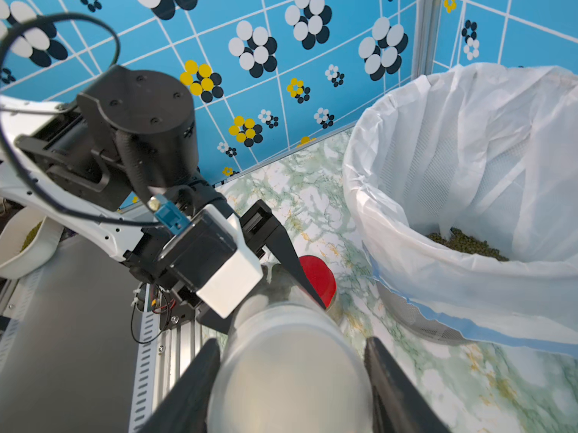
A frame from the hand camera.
[request] Given 40 centimetres, is the surface at (548, 145) nearer the camera than that?
[reply] Yes
[request] Where along the depth axis is the surface at (544, 191), counting from the camera?
[reply] Approximately 28.5 centimetres
[request] The surface at (556, 79) and the surface at (555, 376): which of them is farther from the lens?
[reply] The surface at (555, 376)
[request] What distance is the surface at (432, 356) from the camera at?
[reply] Approximately 37.4 centimetres
[request] How far from the camera would you say the surface at (170, 37) is?
[reply] Approximately 51.0 centimetres
[request] How far is the surface at (114, 136) from where the picture was taken?
[reply] Approximately 15.9 centimetres
